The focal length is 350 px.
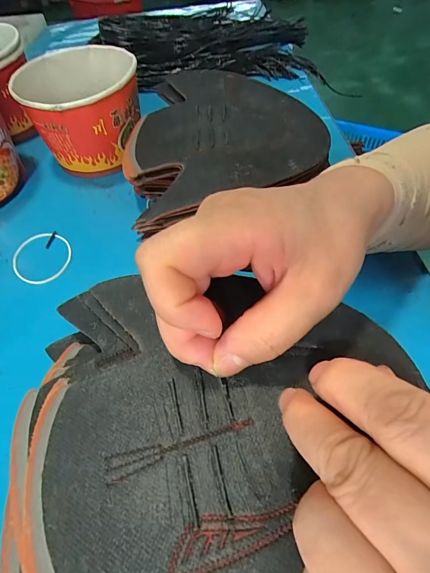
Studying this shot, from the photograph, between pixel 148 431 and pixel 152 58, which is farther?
pixel 152 58

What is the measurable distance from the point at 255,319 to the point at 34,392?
125 millimetres

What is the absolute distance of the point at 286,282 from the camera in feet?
0.462

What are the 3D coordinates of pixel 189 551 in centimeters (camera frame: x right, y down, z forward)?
(-0.9, 9.2, 12.0)

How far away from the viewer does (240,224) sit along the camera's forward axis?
12.9cm

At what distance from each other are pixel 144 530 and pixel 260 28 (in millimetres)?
611

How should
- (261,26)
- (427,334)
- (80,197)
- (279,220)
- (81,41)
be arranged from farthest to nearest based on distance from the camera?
(81,41) → (261,26) → (80,197) → (427,334) → (279,220)

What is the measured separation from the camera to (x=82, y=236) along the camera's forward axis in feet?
1.033

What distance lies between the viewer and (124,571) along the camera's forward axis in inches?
4.63

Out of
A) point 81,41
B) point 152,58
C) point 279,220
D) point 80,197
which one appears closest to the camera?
point 279,220

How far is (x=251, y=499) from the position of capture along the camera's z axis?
129 millimetres

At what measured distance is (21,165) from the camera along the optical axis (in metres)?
0.375

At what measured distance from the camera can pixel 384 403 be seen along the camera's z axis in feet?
0.333

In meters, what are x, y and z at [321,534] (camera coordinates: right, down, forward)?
(0.029, 0.067, 0.094)

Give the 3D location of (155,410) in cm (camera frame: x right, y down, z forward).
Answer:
(-2.6, 5.4, 15.1)

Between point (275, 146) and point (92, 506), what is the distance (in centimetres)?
26.7

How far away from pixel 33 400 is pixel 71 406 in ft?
0.112

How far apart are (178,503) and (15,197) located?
0.338m

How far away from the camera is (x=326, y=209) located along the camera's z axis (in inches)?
5.62

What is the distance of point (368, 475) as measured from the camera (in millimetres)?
95

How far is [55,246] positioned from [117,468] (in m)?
0.226

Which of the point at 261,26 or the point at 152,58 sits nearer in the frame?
the point at 152,58
